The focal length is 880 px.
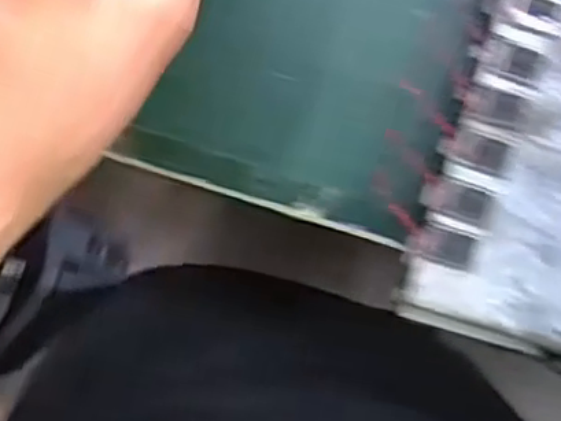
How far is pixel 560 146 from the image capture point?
0.943 feet

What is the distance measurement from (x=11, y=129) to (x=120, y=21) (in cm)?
3.8

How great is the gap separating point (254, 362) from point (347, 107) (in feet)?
0.589

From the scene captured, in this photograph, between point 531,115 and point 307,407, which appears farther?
point 307,407

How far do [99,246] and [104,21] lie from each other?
10.2cm

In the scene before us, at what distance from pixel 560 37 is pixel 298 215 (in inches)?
4.40

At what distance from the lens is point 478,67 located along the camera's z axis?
28.6cm

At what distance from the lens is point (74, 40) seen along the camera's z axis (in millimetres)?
216

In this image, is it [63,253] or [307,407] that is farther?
[307,407]

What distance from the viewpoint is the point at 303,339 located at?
0.450 metres

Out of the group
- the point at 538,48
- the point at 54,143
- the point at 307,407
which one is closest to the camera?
the point at 54,143

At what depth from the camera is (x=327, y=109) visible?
31.3 cm

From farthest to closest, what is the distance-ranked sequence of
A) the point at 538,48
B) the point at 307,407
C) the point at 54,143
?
the point at 307,407, the point at 538,48, the point at 54,143

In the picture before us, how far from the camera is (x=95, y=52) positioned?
0.220 meters

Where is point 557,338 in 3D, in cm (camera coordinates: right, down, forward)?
(9.5, 4.4, 29.6)

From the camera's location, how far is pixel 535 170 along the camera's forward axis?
289mm

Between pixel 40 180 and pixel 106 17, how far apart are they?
1.88 inches

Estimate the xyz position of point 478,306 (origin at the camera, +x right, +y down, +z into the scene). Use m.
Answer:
(0.067, 0.033, 0.295)

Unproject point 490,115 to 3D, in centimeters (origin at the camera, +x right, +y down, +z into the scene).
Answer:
(7.0, -3.2, 28.6)

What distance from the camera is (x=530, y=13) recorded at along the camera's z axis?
28.0 centimetres

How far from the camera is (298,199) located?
32.0cm

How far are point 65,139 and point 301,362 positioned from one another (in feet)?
0.797
